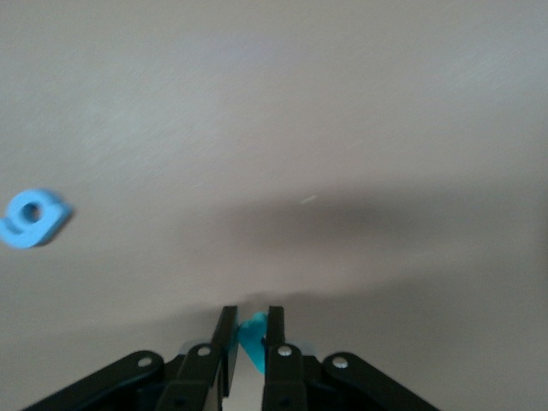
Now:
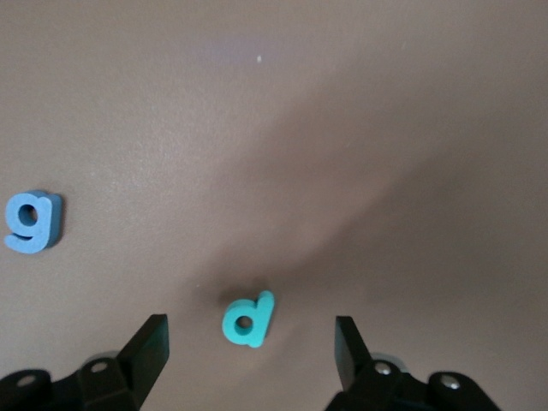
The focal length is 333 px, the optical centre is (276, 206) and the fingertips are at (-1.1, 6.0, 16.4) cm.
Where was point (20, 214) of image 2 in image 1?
[24, 209]
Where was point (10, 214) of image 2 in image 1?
[14, 204]
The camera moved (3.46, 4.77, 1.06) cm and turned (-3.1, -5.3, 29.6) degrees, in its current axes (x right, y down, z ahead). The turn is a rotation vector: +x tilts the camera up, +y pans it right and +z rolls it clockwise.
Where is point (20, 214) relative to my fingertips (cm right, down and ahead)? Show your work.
Match in image 1: (24, 209)
Lens distortion: small
Corrected for the turn = (24, 209) rotated by (3.1, 5.3, -29.6) degrees = (97, 300)
Disparity in y = 300 - 214 = 86 px
Pixels from centre = 300 - 206 = 94 px
Depth = (focal length * move down - pixels from centre * move ahead) / disparity = (333 * 4.77 - 94 * 1.06) / 86 = (1588.41 - 99.64) / 86 = 1488.77 / 86 = 17.3 cm
Right of the camera ≈ -13.5 cm
Down from the camera ≈ 0.4 cm
Offset = (right, down, depth) - fingertips = (-13.5, 0.4, 17.3) - (-1.1, 6.0, 16.4) = (-12.4, -5.6, 0.9) cm
Is that point where the fingertips would close? no
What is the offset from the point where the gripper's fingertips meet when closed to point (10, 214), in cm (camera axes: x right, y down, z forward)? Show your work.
Match in image 1: (14, 204)
Lens distortion: small
Corrected for the turn = (14, 204) rotated by (3.1, 5.3, -29.6) degrees = (87, 301)
Disparity in y = 301 - 214 = 87 px
Pixels from centre = 301 - 206 = 95 px
Depth = (focal length * move down - pixels from centre * move ahead) / disparity = (333 * 4.77 - 95 * 1.06) / 87 = (1588.41 - 100.7) / 87 = 1487.71 / 87 = 17.1 cm
Right of the camera = (x - centre x) * depth / focal length = (10 - 276) * 17.1 / 333 = -13.7 cm
Down from the camera = (y - centre y) * depth / focal length = (214 - 206) * 17.1 / 333 = 0.4 cm
Offset = (right, down, depth) - fingertips = (-13.7, 0.4, 17.1) - (-1.1, 6.0, 16.4) = (-12.6, -5.6, 0.7) cm
Is that point where the fingertips would close? no
